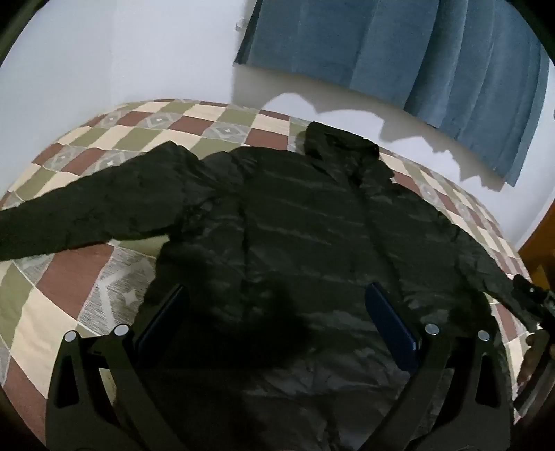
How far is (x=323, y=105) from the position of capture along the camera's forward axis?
0.655 meters

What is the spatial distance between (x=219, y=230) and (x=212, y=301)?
0.084 m

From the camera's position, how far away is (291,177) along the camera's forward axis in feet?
1.133

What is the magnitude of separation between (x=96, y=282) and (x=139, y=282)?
5.7 centimetres

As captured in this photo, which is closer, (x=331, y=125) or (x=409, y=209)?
(x=409, y=209)

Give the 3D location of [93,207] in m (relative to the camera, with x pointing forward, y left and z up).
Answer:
(0.206, 0.243, 0.025)

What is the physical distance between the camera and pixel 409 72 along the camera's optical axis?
462 millimetres

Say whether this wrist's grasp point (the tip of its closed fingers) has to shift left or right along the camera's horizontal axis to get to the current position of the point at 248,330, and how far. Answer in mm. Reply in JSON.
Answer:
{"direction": "left", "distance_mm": 22}

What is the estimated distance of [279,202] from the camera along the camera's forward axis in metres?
0.290

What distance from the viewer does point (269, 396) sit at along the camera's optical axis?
0.121 meters

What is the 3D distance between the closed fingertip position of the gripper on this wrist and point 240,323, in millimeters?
59

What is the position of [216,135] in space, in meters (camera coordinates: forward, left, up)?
(0.440, 0.135, 0.206)

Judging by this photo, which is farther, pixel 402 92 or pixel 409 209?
pixel 402 92

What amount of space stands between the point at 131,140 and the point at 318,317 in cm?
48.7

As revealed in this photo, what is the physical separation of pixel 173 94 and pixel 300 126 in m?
0.489

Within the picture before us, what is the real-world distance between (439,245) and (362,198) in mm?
188

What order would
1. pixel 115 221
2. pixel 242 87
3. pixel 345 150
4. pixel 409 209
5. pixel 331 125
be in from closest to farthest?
pixel 115 221, pixel 409 209, pixel 345 150, pixel 242 87, pixel 331 125

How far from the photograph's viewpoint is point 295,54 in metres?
0.443

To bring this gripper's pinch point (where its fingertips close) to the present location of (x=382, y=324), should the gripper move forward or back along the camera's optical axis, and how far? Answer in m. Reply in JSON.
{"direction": "back", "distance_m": 0.044}

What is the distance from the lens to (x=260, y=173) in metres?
0.328

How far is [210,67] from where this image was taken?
0.554m

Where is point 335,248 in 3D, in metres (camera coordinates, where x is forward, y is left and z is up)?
(0.253, -0.072, -0.027)

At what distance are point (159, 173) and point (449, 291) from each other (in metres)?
0.454

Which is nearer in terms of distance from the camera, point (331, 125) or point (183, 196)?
point (183, 196)

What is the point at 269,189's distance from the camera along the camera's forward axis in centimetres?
30.4

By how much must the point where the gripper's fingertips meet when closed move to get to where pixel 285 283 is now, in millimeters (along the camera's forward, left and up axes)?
(67, -8, -19)

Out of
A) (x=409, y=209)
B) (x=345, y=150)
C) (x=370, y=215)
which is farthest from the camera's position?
(x=345, y=150)
